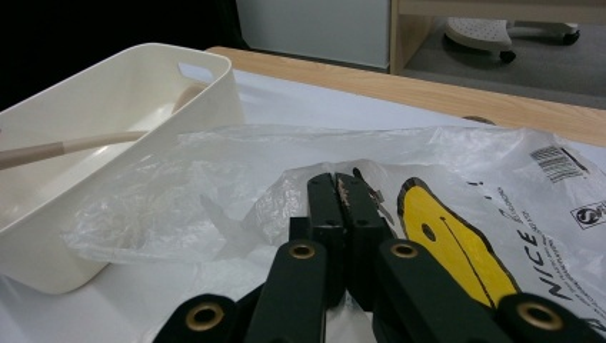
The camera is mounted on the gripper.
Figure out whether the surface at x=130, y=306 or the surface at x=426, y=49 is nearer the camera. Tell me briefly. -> Going with the surface at x=130, y=306.
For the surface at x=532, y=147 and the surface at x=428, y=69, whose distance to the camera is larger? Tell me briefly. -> The surface at x=428, y=69 sits farther back.
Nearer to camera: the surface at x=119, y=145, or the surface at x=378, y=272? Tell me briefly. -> Pretty sure it's the surface at x=378, y=272.
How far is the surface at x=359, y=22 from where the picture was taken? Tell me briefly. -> Around 1429 millimetres.
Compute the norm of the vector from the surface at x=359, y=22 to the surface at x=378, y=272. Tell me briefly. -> The distance is about 1555 millimetres.
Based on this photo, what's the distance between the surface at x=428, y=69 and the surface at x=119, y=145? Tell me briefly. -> 1517 millimetres or so.
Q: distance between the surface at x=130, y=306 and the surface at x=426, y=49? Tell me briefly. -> Roughly 1834 millimetres.
